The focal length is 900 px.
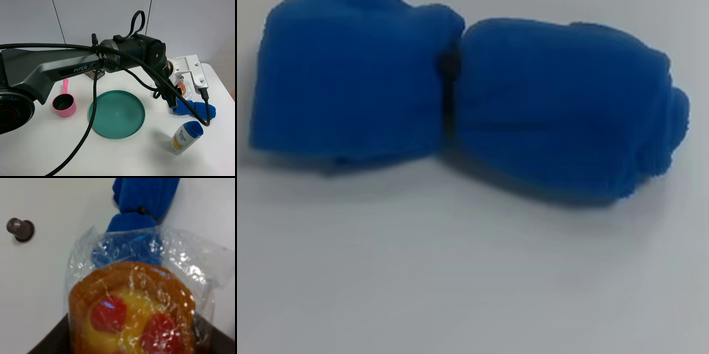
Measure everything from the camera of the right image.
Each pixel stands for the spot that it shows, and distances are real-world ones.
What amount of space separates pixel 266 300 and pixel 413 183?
0.08 meters

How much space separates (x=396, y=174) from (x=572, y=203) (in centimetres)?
8.2

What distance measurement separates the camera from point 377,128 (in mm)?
394

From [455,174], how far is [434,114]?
3.4 cm

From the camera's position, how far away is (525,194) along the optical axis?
1.362 ft

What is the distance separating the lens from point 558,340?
377 mm

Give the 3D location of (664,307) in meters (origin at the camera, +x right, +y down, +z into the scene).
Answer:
(0.081, 0.055, 0.383)

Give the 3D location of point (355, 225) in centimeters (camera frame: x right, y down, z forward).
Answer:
(-5.1, 2.0, 40.8)

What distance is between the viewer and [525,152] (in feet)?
1.27

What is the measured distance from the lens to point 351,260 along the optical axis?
0.40m

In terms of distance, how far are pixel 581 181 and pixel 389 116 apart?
0.09 m

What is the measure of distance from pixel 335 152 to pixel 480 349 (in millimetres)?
103

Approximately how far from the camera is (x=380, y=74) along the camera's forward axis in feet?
1.28

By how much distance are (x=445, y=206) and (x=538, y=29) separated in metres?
0.09

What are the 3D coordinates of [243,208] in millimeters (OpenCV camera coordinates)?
(-101, 13, 415)

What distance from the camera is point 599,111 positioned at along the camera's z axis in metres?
0.37

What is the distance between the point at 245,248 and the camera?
404 millimetres

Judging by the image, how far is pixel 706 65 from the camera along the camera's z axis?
1.504 feet
